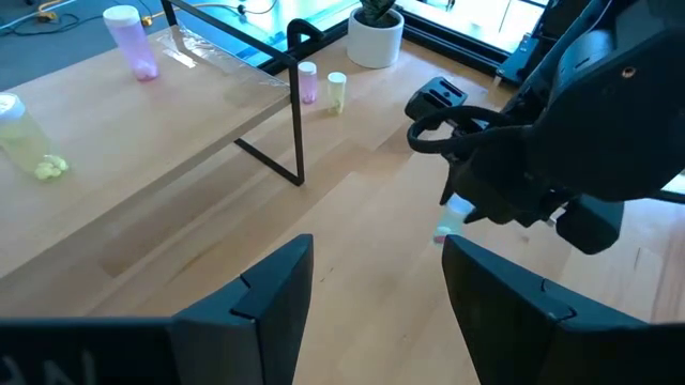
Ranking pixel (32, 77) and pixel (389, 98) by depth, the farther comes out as pixel (32, 77).
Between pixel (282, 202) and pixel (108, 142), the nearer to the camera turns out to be pixel (108, 142).
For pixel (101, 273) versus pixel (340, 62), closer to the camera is pixel (101, 273).
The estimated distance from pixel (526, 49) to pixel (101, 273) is 73.9 centimetres.
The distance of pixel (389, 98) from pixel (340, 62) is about 13.3 centimetres.
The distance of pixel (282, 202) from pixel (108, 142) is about 20.1 centimetres.
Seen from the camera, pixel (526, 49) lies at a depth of 63.1 centimetres.
